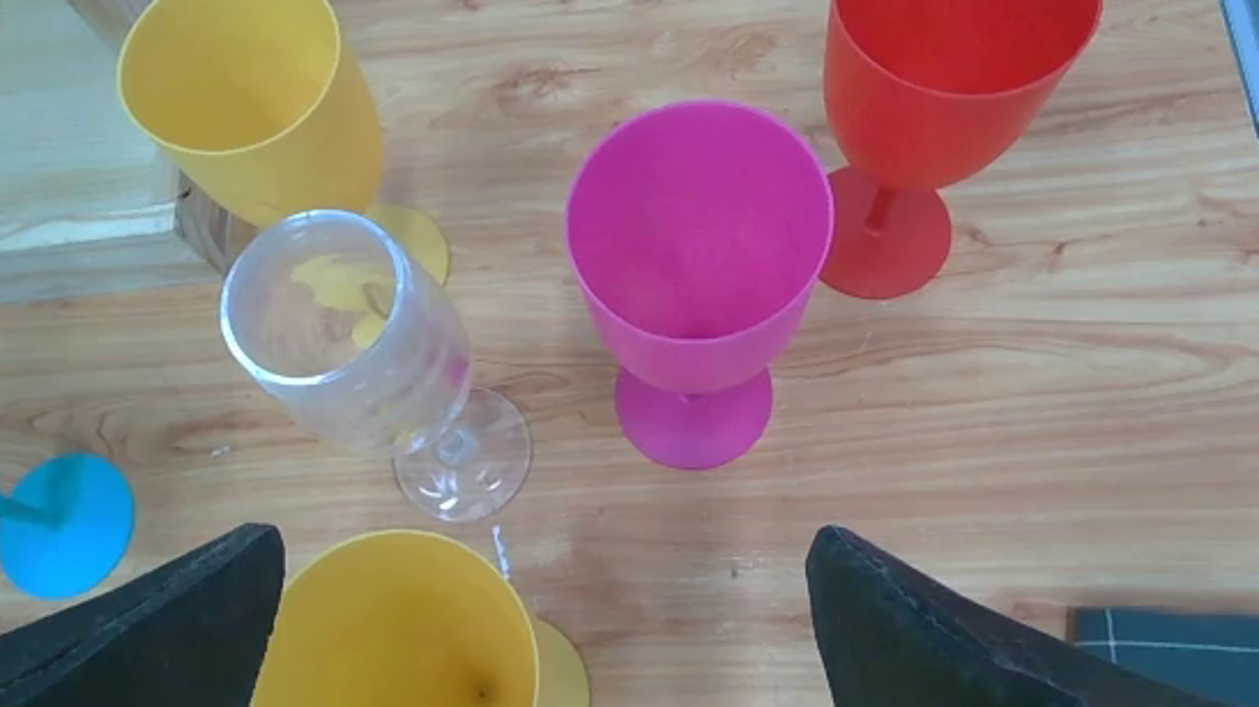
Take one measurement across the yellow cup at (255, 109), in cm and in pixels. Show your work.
True size ≈ 7.8 cm
Edges: (189, 176), (339, 26)
Size in pixels = √((339 − 189)² + (176 − 26)²) = 212 px
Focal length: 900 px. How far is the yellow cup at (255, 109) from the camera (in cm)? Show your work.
Depth = focal length × true size ÷ size in pixels = 900 × 7.8 ÷ 212 = 33.1 cm
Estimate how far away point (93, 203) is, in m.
0.499
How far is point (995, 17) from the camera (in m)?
0.328
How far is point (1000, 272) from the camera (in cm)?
42.9
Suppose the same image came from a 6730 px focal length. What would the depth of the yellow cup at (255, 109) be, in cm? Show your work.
Depth = focal length × true size ÷ size in pixels = 6730 × 7.8 ÷ 212 = 247.6 cm
